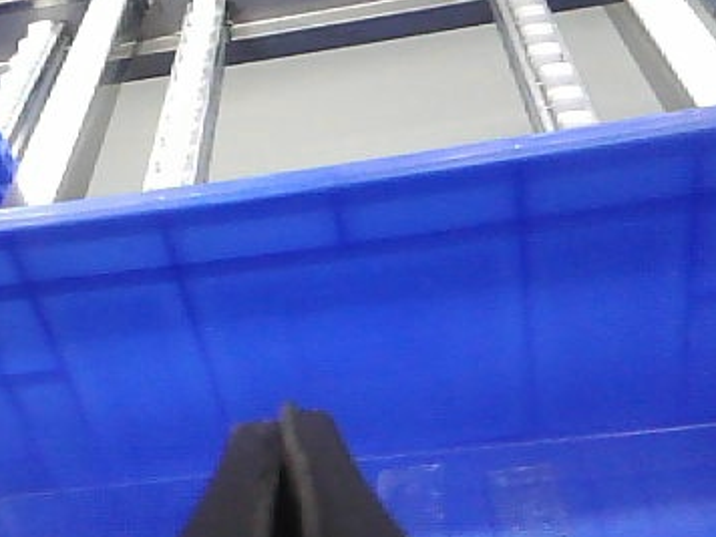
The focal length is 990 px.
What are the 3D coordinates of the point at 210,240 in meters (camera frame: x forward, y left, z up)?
(0.391, 0.059, 0.011)

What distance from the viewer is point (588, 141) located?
1.235ft

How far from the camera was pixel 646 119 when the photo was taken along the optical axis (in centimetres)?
38.2

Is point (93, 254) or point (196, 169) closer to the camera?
point (93, 254)

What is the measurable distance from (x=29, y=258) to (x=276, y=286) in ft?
0.33

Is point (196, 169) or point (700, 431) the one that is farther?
point (196, 169)

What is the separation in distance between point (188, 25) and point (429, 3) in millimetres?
246

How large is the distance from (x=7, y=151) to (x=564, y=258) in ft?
1.56

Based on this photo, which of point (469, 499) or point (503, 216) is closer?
point (503, 216)

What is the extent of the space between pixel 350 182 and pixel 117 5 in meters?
0.68

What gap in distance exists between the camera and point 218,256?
396 millimetres

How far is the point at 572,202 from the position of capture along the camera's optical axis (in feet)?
1.28

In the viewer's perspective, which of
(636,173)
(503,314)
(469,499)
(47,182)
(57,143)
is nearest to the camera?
(636,173)

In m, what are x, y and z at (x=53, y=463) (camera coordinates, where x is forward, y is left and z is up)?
(0.471, 0.146, -0.094)

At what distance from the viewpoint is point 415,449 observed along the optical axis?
473mm

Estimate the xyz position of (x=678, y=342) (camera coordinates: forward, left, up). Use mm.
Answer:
(438, -134, -31)

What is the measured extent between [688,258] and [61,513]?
305 millimetres

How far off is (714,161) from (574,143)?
0.05 meters

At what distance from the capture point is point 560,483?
454mm

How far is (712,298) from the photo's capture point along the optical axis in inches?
16.64

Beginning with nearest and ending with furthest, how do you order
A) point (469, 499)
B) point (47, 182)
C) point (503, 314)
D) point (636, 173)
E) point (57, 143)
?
1. point (636, 173)
2. point (503, 314)
3. point (469, 499)
4. point (47, 182)
5. point (57, 143)

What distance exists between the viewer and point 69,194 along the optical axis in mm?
728

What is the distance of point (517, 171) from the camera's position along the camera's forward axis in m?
0.38
